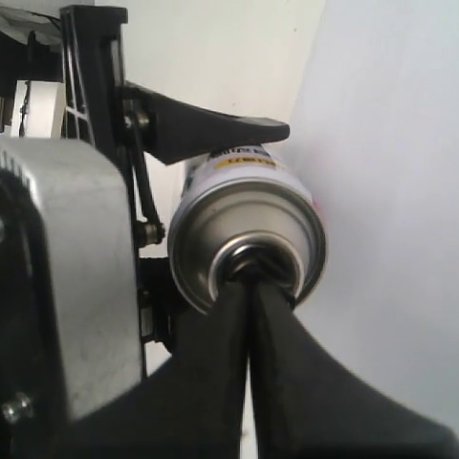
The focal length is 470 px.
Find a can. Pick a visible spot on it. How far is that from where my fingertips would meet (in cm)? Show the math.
Where the fingertips would meet: at (248, 342), depth: about 12.0 cm
Can: at (246, 210), depth: about 15.0 cm
Ahead = object depth - fingertip depth = 15.0 - 12.0 = 3.0 cm
Right of the fingertips: about 0.0 cm
Down from the fingertips: about -3.3 cm
Straight-line distance = sqrt(ahead^2 + right^2 + down^2) = sqrt(3.0^2 + 0.0^2 + (-3.3)^2) = 4.5 cm
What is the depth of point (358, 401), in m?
0.07
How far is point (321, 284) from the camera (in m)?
0.25
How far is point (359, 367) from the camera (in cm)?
22.6
